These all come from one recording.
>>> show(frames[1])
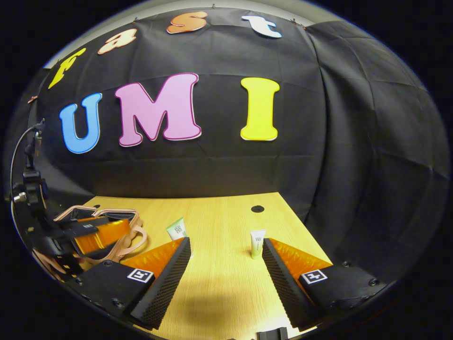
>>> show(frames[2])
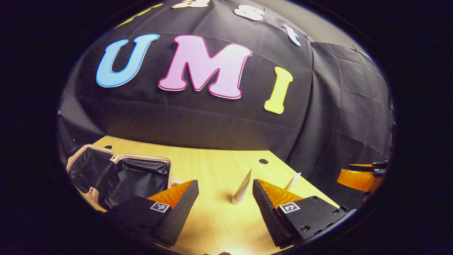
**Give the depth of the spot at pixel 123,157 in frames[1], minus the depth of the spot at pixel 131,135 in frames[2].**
8.2 cm.

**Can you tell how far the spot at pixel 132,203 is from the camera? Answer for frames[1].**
64.6 cm.

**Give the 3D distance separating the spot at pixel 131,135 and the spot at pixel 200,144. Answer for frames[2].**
40.9 cm.

